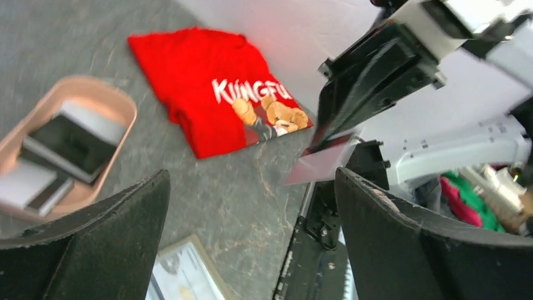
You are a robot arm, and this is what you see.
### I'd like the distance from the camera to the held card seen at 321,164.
approximately 24.8 centimeters

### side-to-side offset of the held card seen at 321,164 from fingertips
5.9 centimeters right

